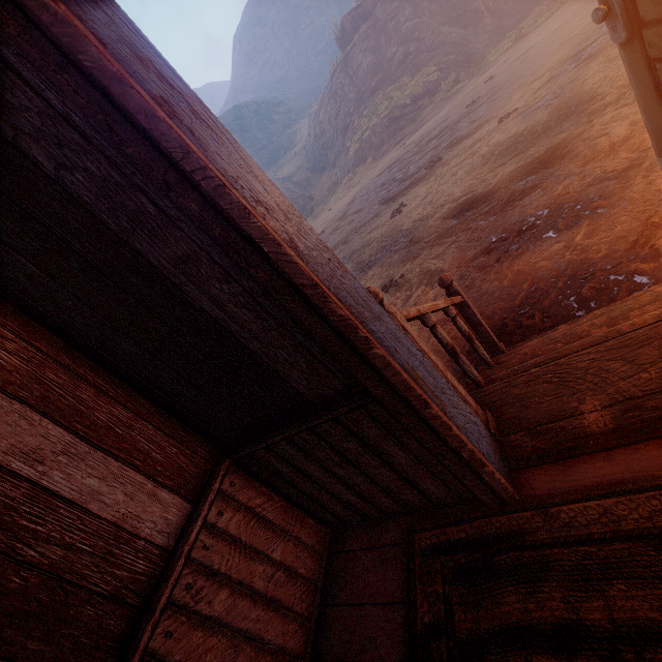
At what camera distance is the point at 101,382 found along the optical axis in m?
1.50

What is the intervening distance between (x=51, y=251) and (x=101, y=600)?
1.25 metres

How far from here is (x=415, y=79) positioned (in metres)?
23.0

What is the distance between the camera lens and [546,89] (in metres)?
8.05

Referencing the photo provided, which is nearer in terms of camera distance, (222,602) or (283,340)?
(283,340)

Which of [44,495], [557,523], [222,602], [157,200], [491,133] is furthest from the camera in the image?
[491,133]

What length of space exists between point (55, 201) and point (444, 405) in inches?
60.0

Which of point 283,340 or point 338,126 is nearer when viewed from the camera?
point 283,340

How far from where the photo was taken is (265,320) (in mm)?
1173

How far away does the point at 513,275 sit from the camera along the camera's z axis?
4086 millimetres

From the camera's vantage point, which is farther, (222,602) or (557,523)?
(222,602)

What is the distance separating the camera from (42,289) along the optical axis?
50.4 inches

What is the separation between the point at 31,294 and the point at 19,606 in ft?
3.49

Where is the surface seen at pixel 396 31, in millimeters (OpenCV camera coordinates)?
(5147, -23465, 25938)

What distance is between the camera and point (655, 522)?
110cm

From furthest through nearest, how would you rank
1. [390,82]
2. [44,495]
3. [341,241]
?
[390,82] → [341,241] → [44,495]

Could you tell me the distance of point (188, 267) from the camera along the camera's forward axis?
1.10 meters

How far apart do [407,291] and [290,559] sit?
185 inches

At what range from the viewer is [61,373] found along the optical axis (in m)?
1.39

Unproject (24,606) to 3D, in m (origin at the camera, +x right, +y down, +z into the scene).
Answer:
(-0.96, 0.87, 1.04)

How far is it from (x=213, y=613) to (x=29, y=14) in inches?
77.1

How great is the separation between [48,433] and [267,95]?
3050 inches

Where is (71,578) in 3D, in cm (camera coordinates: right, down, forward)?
(-90, 86, 115)
